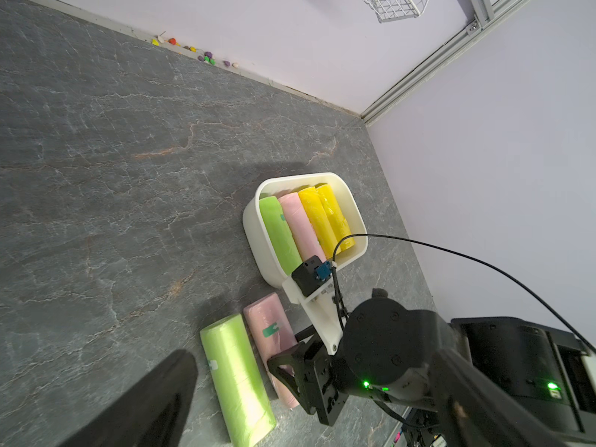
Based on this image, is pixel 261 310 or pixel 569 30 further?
pixel 569 30

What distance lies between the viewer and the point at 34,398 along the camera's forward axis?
21.9 centimetres

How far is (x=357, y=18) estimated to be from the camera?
1.764ft

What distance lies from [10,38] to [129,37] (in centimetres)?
13.4

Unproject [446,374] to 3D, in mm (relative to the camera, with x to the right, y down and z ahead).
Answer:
(48, 46, 80)

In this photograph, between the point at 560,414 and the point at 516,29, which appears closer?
the point at 560,414

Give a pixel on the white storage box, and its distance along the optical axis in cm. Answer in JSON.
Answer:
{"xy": [253, 232], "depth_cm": 37.7}

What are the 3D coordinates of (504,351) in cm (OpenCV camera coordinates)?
(14.5, 8.4, 17.1)

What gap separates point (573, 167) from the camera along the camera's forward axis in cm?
56.0

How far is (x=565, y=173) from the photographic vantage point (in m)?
0.568

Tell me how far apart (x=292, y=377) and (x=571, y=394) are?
0.231 m

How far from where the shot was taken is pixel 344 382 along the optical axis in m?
0.248

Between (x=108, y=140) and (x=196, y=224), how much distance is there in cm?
14.0

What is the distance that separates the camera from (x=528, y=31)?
1.943 feet

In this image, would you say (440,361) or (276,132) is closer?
(440,361)

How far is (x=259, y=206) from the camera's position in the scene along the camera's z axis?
0.377 metres

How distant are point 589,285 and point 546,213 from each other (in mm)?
175

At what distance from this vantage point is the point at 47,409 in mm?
222
